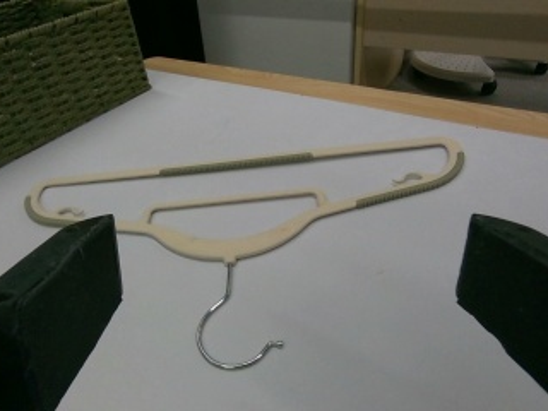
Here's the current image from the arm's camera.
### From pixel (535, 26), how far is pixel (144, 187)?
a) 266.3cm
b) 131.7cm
b

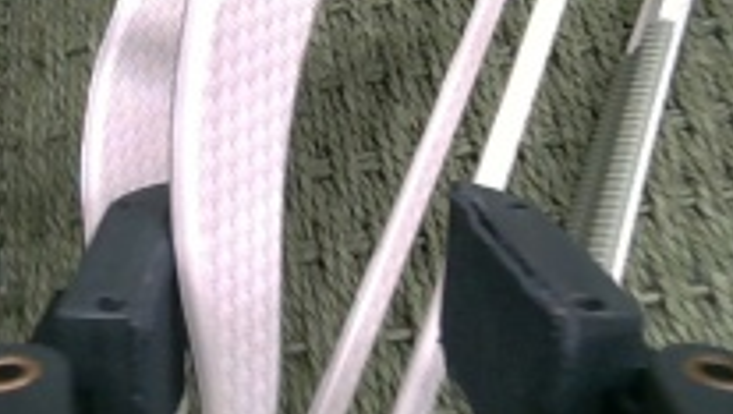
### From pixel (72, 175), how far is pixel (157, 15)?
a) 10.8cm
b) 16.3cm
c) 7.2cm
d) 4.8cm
a

